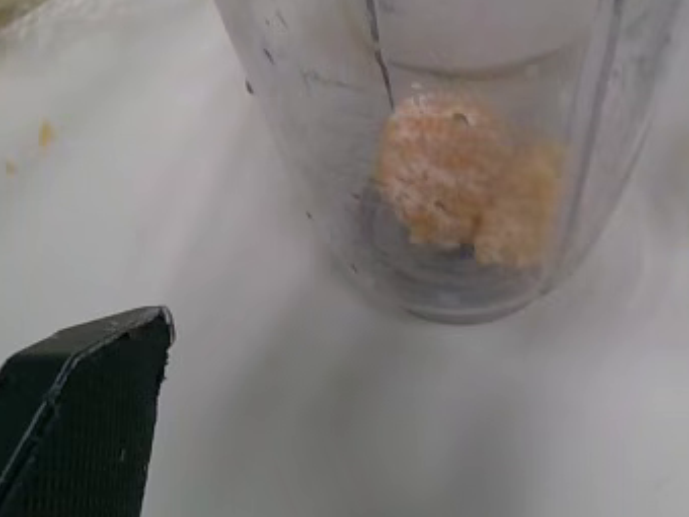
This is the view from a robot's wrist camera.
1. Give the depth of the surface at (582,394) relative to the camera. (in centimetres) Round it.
26
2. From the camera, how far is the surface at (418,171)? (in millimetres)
217
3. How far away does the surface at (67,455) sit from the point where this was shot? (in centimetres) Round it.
7
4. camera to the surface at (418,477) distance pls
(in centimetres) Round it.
25
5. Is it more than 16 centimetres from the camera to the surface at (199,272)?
yes
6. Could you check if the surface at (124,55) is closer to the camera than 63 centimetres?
yes
